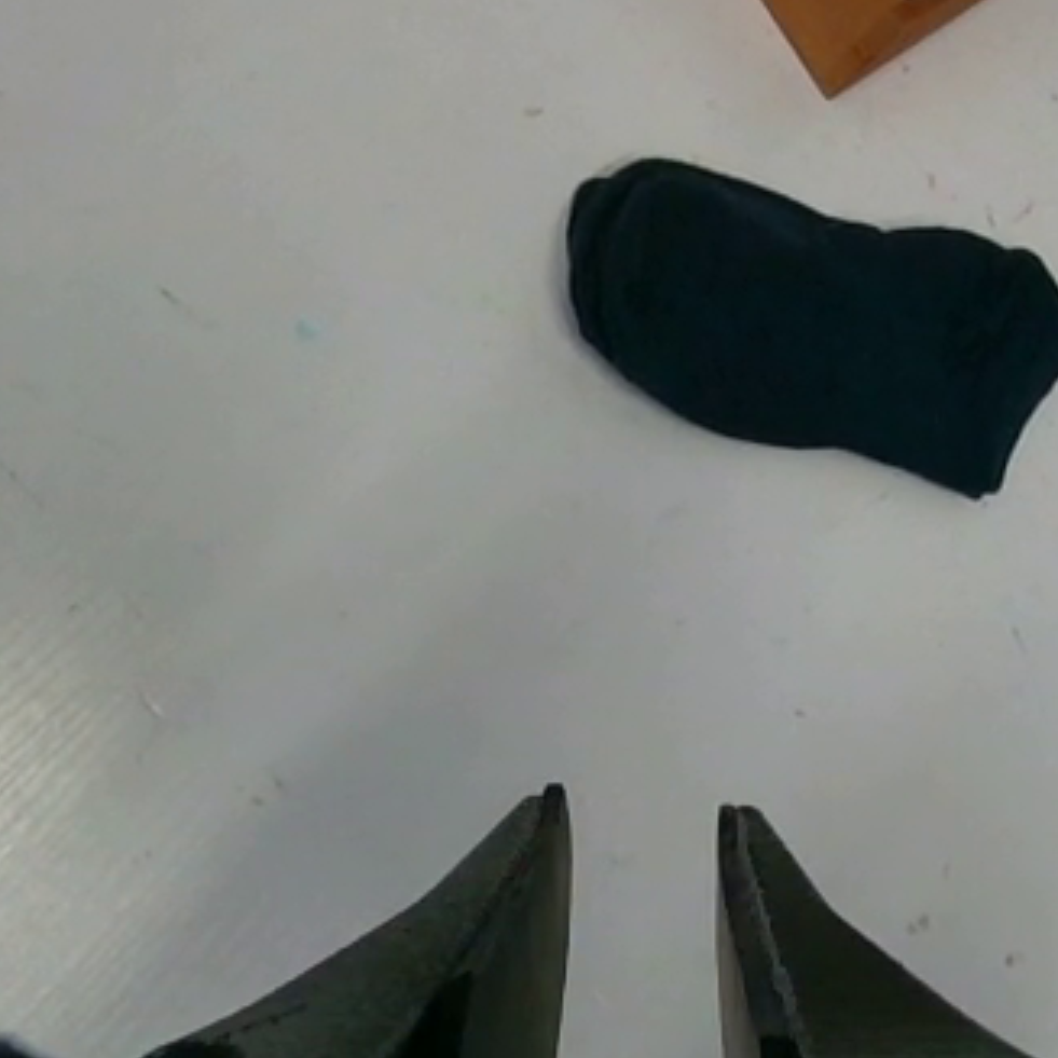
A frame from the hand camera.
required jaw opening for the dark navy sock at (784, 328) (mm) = 80
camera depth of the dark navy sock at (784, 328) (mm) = 413
